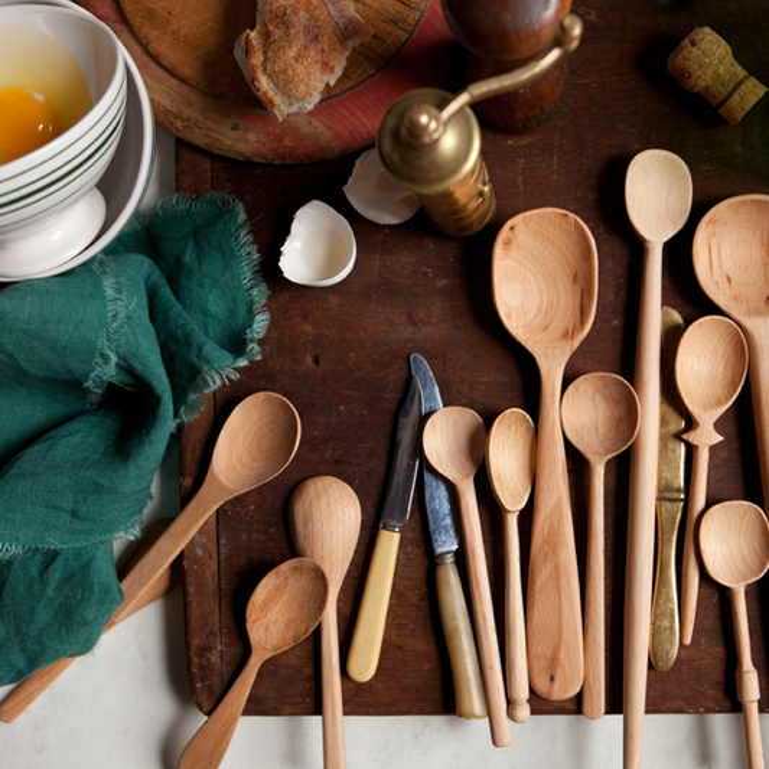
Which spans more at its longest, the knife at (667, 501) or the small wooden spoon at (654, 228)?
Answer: Larger one: the small wooden spoon.
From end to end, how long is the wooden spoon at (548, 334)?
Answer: 28.7 cm end to end.
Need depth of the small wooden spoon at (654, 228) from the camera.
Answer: The camera is 58.7 cm from the small wooden spoon at (654, 228).
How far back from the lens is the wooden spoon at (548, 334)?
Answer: About 58.6 cm.
